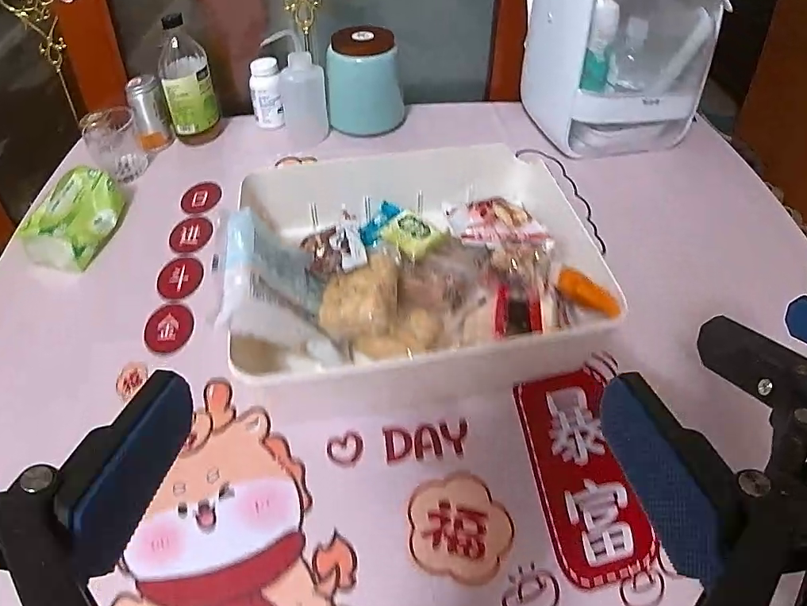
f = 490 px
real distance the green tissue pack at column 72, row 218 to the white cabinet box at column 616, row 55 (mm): 724
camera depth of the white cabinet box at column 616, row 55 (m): 0.563
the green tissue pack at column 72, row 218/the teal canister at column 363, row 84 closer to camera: green tissue pack
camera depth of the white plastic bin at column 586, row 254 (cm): 41.8
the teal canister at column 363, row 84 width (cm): 9.9
